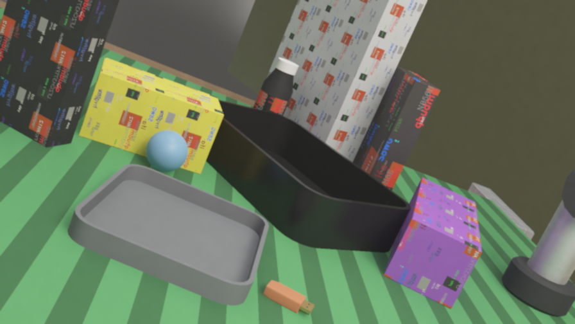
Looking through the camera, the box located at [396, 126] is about 32 inches away.
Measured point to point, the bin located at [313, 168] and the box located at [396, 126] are 5 inches apart.
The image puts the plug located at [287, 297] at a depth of 21 inches.
